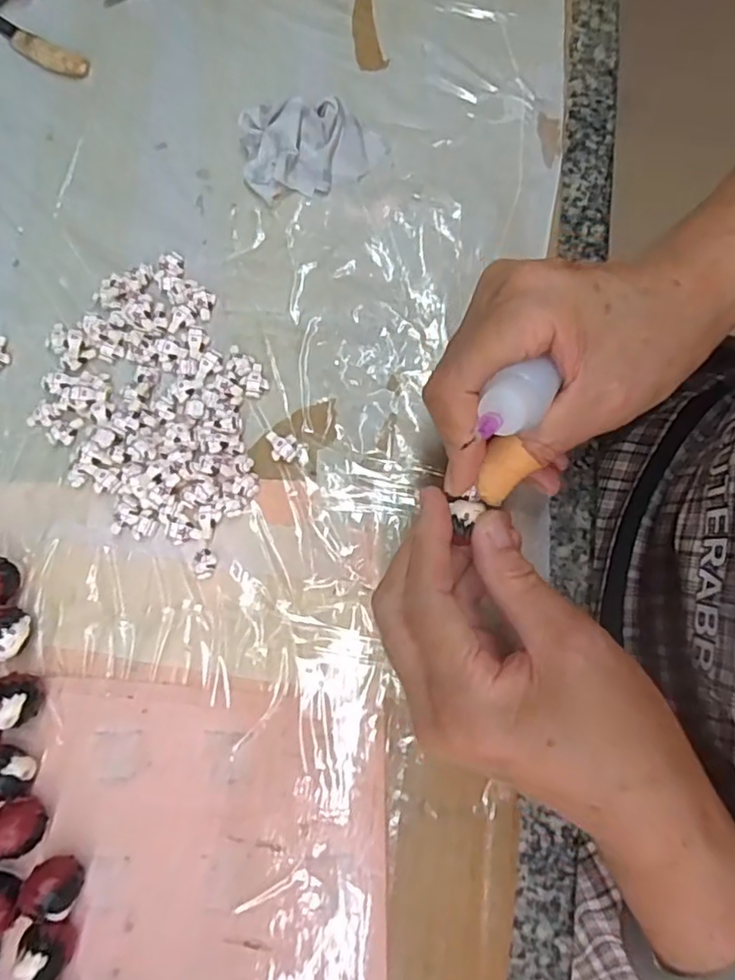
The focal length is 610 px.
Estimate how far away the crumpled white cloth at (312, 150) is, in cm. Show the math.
Edge pixels: (242, 149), (385, 149)
Actual size ≈ 7.2 cm
Size in pixels = 385 - 242 = 143 px
Distance = focal length × actual size / size in pixels = 610 × 7.2 / 143 = 30.7 cm
